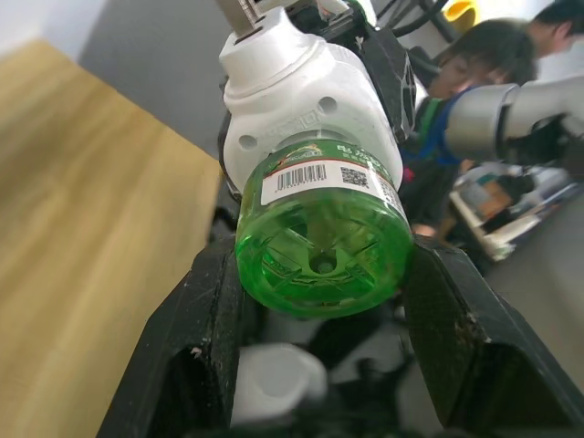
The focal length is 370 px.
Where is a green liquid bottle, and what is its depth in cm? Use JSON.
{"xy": [323, 246], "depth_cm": 8.4}
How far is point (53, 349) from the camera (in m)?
0.279
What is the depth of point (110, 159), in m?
0.448
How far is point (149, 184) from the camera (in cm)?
46.6
